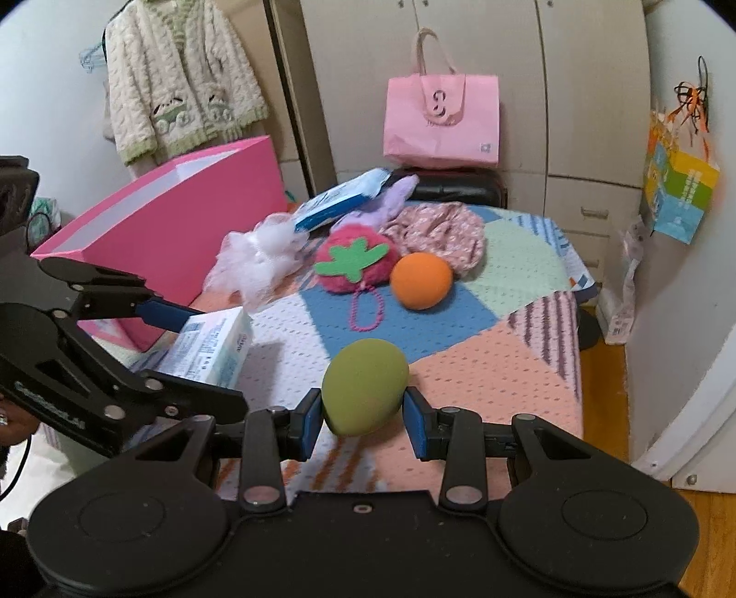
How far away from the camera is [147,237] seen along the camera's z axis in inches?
9.74

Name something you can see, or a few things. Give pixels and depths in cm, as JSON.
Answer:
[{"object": "green egg-shaped sponge", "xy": [364, 396], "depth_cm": 13.6}, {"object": "patchwork-covered bench", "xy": [496, 368], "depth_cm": 19.9}, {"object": "orange foam ball", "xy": [420, 281], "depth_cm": 23.3}]

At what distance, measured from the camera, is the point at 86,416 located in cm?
8.5

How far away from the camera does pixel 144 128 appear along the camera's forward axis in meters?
0.75

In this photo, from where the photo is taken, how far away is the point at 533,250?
0.29 meters

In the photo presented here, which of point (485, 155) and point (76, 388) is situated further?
point (485, 155)

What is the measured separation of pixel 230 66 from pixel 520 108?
96.2cm

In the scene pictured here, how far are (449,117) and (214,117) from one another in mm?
765

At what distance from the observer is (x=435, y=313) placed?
24.5 cm

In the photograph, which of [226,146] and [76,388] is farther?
[226,146]

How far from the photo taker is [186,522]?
4.4 cm

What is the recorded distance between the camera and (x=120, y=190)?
37.3 cm

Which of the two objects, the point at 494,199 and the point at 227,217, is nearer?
the point at 227,217

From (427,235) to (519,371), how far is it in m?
0.13

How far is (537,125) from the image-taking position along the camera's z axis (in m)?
0.78

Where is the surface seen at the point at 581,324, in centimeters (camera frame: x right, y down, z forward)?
(78.0, 1.6, 104.4)

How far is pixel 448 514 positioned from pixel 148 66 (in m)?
1.23

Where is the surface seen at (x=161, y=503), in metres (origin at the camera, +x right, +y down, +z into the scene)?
(-0.036, 0.033, 0.048)
